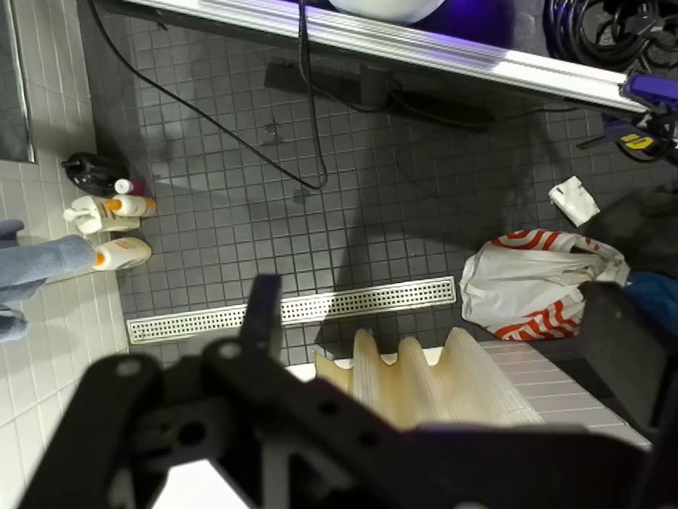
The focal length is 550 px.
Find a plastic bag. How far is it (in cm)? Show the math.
Pixel: (528, 269)
Edge pixels: (544, 230), (544, 338)
Span in pixels = 338 - 230 = 108 px
Physical span ~ 28.8 cm
Depth = focal length * physical span / span in pixels = 550 * 28.8 / 108 = 146.7 cm
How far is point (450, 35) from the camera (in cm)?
56.1
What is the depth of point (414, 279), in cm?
159.8
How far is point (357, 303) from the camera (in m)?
1.613
